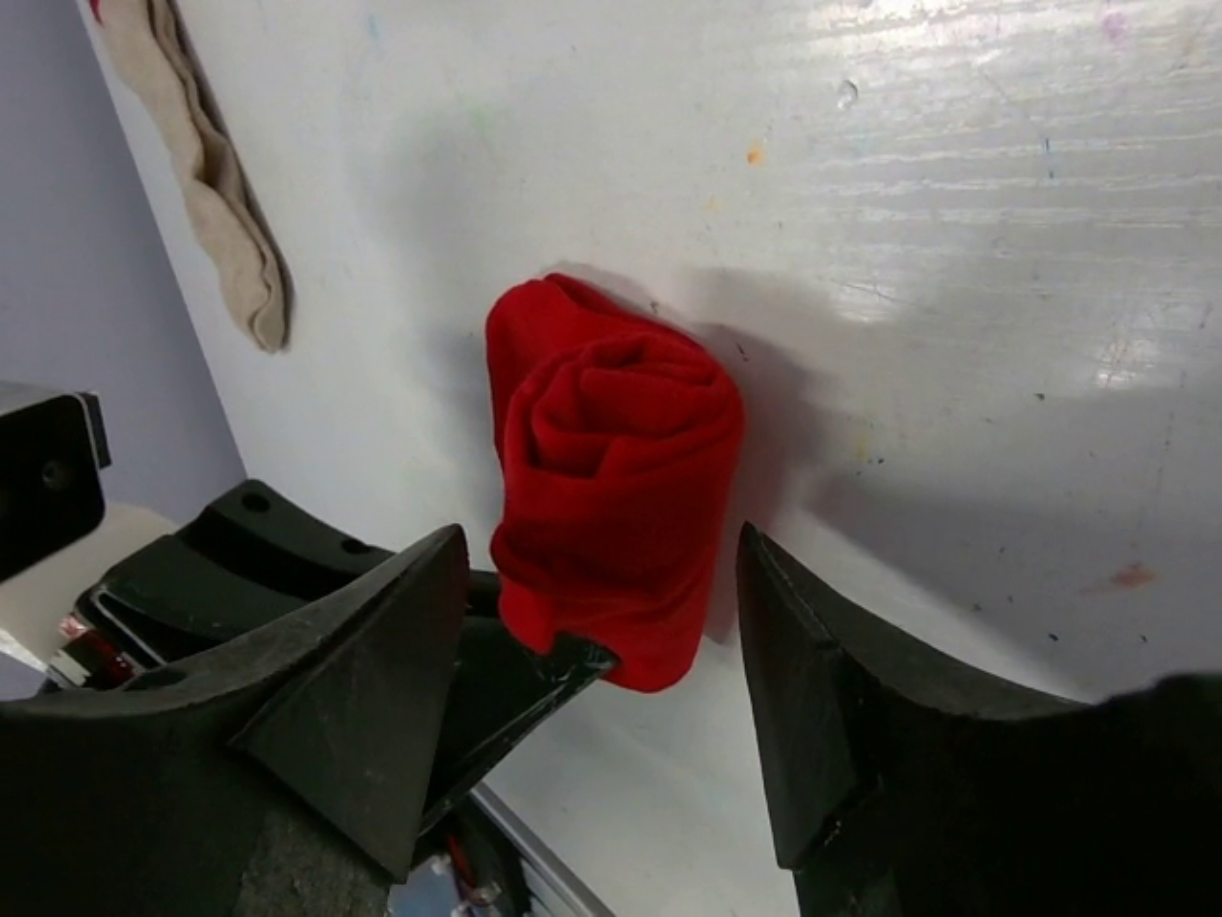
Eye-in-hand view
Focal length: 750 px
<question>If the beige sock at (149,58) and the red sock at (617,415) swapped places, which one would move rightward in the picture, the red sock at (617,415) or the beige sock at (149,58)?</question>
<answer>the beige sock</answer>
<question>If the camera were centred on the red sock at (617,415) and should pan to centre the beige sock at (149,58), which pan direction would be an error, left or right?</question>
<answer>right</answer>
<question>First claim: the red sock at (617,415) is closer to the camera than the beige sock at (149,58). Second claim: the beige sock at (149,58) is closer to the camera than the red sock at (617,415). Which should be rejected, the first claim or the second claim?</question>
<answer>the second claim</answer>
